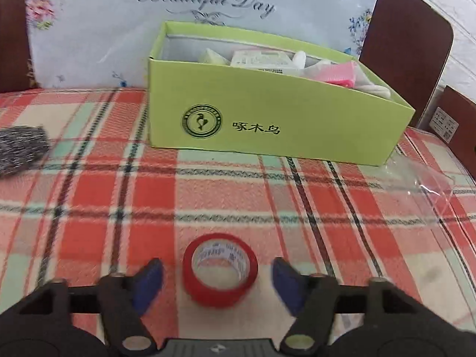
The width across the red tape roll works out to 0.05 m.
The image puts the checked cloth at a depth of 0.20 m.
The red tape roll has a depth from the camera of 0.18 m.
